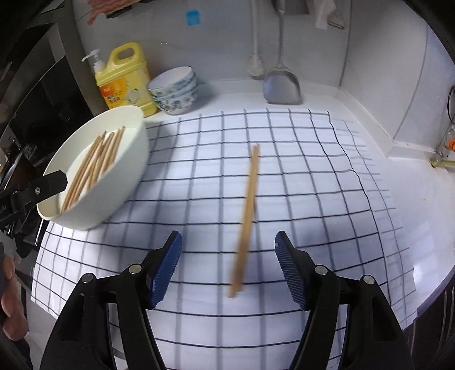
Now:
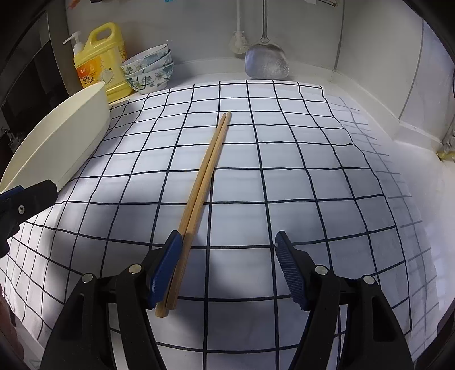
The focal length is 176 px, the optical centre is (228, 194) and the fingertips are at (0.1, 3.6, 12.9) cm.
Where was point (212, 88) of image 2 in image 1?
[239, 117]
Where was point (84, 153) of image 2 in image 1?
[133, 176]
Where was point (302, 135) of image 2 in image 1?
[313, 165]
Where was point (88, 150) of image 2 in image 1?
[136, 172]
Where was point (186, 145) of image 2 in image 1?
[229, 176]
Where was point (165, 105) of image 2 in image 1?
[199, 131]
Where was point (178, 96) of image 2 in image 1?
[209, 123]
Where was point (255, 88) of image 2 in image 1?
[275, 117]
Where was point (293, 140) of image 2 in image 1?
[307, 169]
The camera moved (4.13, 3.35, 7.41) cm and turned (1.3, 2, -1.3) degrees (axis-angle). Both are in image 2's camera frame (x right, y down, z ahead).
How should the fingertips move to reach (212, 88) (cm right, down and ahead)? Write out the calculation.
Match in image 1: (239, 117)
Lens distortion: too large to triangulate
Depth by eye ≈ 26.3 cm
Right of the camera ≈ -2.7 cm
Down from the camera ≈ -18.3 cm
From the fingertips = (right, down, depth) - fingertips = (-2.7, -18.3, 26.3) - (0.1, 3.6, 12.9) = (-2.8, -21.9, 13.4) cm
Between the fingers? no
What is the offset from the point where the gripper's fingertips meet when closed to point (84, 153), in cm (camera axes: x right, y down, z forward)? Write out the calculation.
Match in image 1: (133, 176)
Lens distortion: too large to triangulate
Depth by eye ≈ 17.7 cm
Right of the camera ≈ -20.0 cm
Down from the camera ≈ -5.7 cm
From the fingertips = (right, down, depth) - fingertips = (-20.0, -5.7, 17.7) - (0.1, 3.6, 12.9) = (-20.1, -9.3, 4.8) cm
Between the fingers? no
